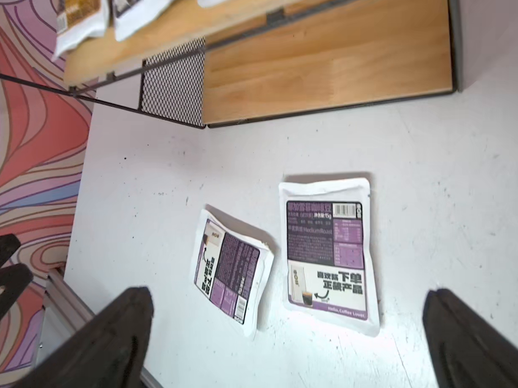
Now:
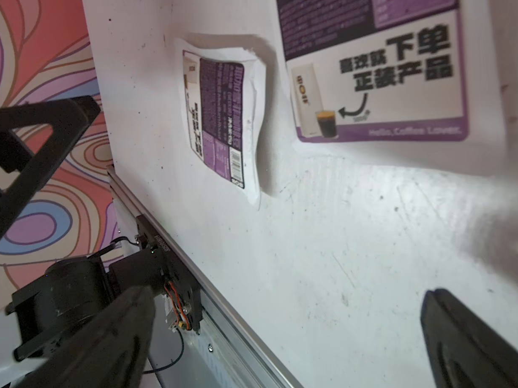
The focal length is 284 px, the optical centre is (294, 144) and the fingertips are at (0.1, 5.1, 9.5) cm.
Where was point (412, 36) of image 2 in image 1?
[348, 274]
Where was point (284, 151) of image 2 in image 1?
[275, 304]
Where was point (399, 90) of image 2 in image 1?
[342, 293]
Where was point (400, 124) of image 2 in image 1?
[342, 308]
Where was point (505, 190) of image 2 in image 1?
[380, 344]
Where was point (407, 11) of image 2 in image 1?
[347, 264]
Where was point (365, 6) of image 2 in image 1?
[331, 254]
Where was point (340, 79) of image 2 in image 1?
[317, 279]
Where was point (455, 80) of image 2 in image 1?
[363, 296]
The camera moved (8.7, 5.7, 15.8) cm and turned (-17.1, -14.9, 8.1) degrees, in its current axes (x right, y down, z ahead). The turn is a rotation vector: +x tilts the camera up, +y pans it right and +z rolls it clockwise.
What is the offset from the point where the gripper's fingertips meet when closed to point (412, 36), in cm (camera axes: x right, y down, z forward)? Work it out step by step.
Match in image 1: (348, 274)
Lens distortion: small, but non-square pixels can throw off triangulation
Depth by eye ≈ 10.2 cm
Right of the camera ≈ 4.2 cm
Down from the camera ≈ -3.6 cm
From the fingertips = (right, down, depth) - fingertips = (4.2, -3.6, 10.2) - (0.1, 5.1, 9.5) = (4.1, -8.7, 0.7) cm
If I closed now, would that point be between the fingertips? no
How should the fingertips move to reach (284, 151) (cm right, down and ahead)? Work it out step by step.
Match in image 1: (275, 304)
Lens distortion: small
Without the rotation = (275, 304) rotated by (17.1, 14.9, -8.1) degrees = (363, 204)
Parallax in x = 363 - 284 = 79 px
Pixels from centre = 363 - 294 = 69 px
Depth = (focal length · move right - pixels from centre · move ahead) / parallax = (284 · 8.7 - 69 · 15.8) / 79 = (2470.8 - 1090.2) / 79 = 1380.6 / 79 = 17.5 cm
Right of the camera = (x - centre x) · depth / focal length = (284 - 294) · 17.5 / 284 = -0.6 cm
Down from the camera = (y - centre y) · depth / focal length = (151 - 144) · 17.5 / 284 = 0.4 cm
From the fingertips = (right, down, depth) - fingertips = (-0.6, 0.4, 17.5) - (0.1, 5.1, 9.5) = (-0.7, -4.7, 8.0) cm
If I closed now, would that point be between the fingertips? no
